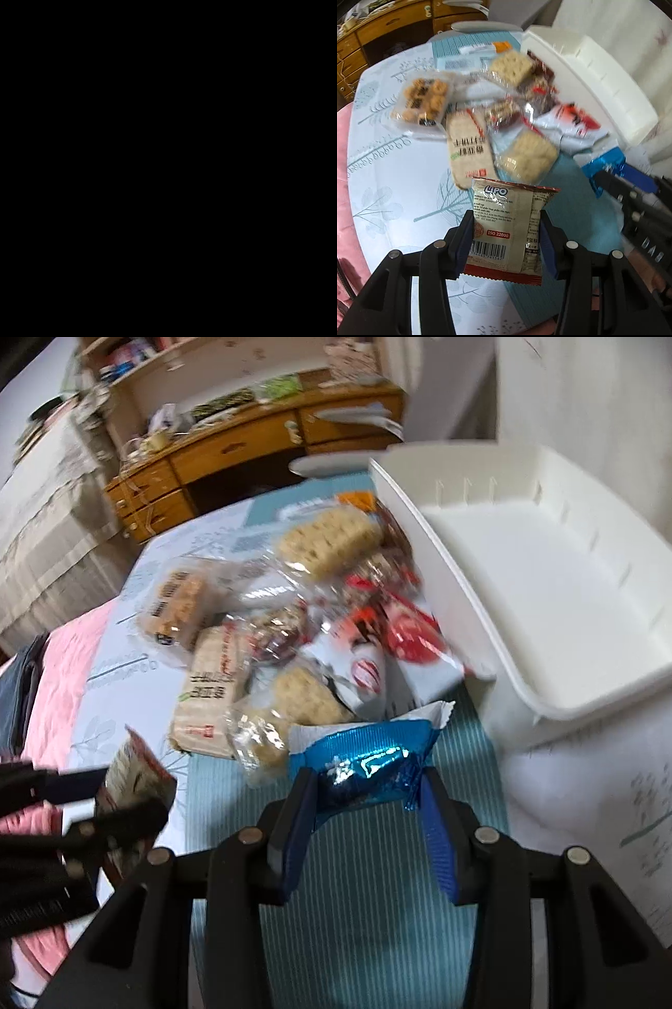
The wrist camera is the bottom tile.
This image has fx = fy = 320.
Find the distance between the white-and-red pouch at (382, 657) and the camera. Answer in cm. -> 16.2
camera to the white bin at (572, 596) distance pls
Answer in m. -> 0.241
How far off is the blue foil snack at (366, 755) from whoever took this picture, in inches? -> 4.3
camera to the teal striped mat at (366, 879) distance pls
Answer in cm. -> 16.5
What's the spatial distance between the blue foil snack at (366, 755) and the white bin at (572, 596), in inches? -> 11.0
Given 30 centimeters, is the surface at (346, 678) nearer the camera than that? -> yep
